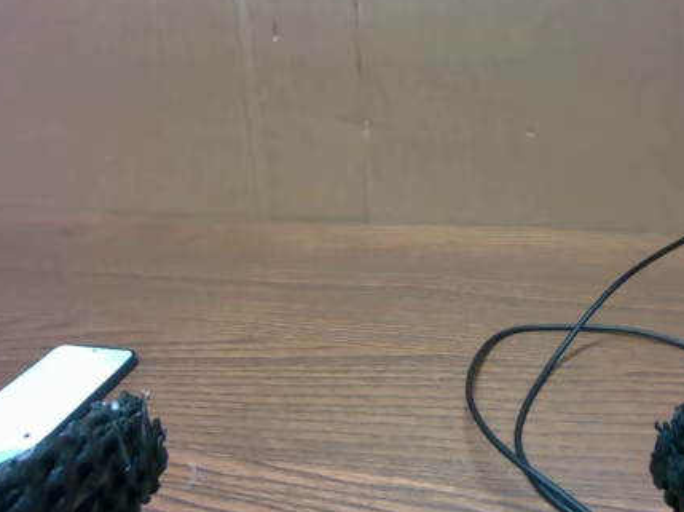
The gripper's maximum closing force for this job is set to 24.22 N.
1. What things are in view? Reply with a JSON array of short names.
["phone", "black cable", "wood-grain surface", "brown backdrop", "dark bumpy gripper tips"]
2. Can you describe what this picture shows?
A phone with a bright white screen and a looped black cable lie on a wood-grain surface in front of a plain brown backdrop, with dark, bumpy gripper tips at the lower edges.
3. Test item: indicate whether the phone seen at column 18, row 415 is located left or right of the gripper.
left
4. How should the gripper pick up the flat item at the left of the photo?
Gently, by its side edges.
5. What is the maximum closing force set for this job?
The maximum closing force is set to 24.22 N.
